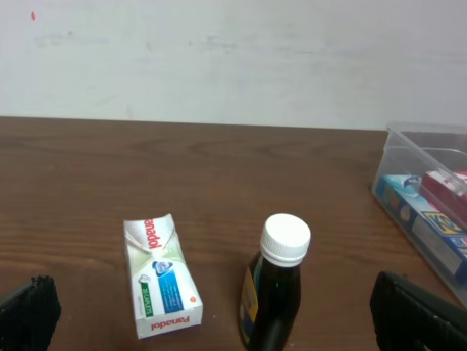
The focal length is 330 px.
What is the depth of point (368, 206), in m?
0.432
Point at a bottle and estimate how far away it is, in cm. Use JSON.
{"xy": [269, 304], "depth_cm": 22.1}
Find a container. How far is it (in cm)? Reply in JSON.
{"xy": [442, 150], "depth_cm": 43.0}
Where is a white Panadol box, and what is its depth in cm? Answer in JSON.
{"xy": [167, 304], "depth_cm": 24.8}
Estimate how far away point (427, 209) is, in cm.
35.7
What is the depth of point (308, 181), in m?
0.477
